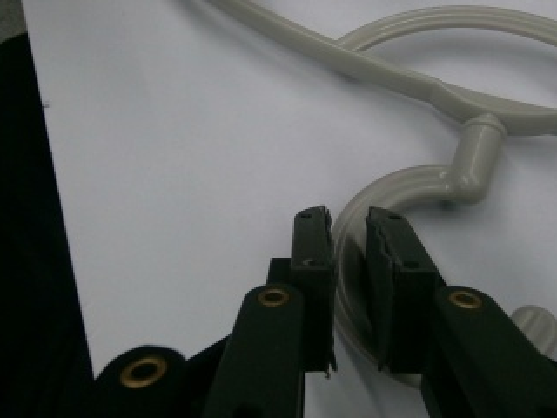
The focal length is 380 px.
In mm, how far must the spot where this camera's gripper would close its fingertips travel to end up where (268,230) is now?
32

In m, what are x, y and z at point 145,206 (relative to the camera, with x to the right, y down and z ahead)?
(-0.050, -0.001, 0.149)

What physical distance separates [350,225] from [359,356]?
33 mm

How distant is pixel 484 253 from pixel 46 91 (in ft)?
0.653

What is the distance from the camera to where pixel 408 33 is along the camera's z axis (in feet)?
0.465

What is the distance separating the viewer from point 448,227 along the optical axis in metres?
0.106

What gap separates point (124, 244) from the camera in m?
0.144

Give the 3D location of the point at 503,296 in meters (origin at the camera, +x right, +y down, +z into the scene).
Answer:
(0.063, 0.025, 0.100)

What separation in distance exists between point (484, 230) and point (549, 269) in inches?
0.96

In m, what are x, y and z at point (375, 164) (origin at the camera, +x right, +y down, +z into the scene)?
(0.035, -0.016, 0.134)

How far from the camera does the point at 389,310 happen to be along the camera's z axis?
0.070m

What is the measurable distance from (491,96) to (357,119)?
49 mm

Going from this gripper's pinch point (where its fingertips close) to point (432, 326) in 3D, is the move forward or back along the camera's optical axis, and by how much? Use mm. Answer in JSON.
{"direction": "back", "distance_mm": 47}

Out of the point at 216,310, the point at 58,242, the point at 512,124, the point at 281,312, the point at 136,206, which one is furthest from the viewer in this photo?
the point at 58,242

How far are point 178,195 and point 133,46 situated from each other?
8.8cm

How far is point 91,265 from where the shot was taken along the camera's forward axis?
14.3cm

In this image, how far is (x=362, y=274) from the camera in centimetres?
9.4

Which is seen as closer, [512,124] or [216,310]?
[512,124]

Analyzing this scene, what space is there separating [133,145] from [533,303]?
0.155 m

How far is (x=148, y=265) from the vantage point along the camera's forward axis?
0.138 m

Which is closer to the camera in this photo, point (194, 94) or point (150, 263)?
point (150, 263)

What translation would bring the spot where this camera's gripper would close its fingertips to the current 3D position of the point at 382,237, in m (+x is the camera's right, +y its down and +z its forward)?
(0.005, 0.000, -0.030)

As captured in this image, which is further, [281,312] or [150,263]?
[150,263]

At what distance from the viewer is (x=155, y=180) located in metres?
0.153

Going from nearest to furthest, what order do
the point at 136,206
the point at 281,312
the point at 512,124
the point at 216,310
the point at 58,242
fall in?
1. the point at 281,312
2. the point at 512,124
3. the point at 216,310
4. the point at 136,206
5. the point at 58,242

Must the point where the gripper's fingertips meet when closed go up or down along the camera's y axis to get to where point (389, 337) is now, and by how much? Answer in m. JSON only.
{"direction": "down", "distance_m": 0.018}

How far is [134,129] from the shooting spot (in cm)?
16.5
